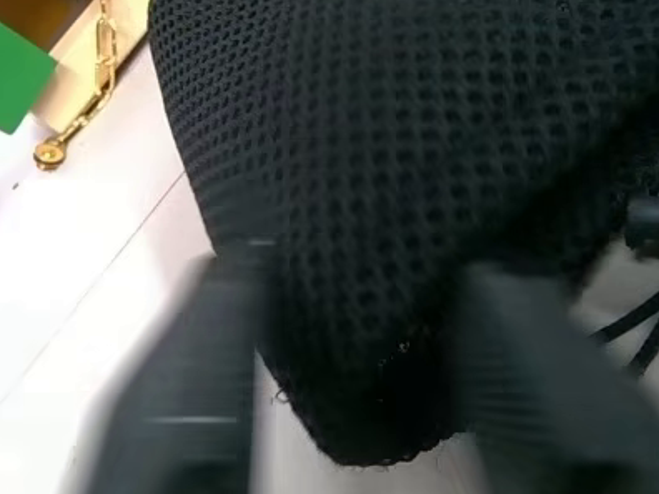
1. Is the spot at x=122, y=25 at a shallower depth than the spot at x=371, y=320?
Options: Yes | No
No
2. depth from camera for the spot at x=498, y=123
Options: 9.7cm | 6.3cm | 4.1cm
9.7cm
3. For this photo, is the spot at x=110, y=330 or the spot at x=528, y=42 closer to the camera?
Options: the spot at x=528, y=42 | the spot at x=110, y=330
the spot at x=528, y=42
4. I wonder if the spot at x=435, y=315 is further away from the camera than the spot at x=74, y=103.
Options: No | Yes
No
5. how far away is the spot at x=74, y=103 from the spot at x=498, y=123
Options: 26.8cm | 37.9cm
26.8cm
